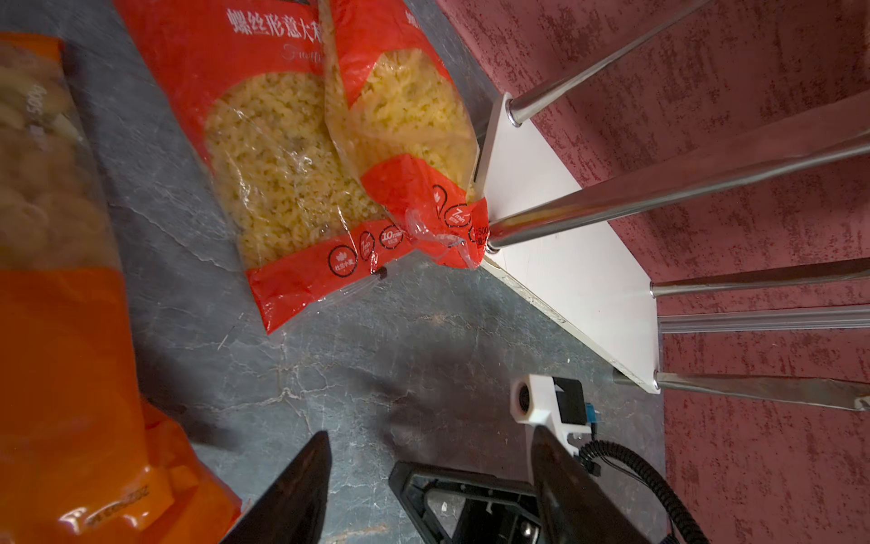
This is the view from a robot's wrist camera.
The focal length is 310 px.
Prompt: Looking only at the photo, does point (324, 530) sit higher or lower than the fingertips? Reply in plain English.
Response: In the photo, point (324, 530) appears lower than the fingertips.

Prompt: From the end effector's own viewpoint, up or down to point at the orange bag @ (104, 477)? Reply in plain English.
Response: Move the hand down.

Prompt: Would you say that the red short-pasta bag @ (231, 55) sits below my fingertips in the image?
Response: No.

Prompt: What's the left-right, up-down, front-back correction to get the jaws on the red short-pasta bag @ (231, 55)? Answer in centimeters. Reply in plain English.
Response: You'd move 11.4 cm to the left, 11.2 cm up and 15.2 cm forward.

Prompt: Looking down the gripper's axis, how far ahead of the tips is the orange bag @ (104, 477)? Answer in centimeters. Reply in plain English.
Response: 0.5 cm along the approach axis.

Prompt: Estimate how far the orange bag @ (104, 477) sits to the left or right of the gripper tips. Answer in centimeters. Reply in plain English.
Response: Best guess: 11.4 cm to the left.

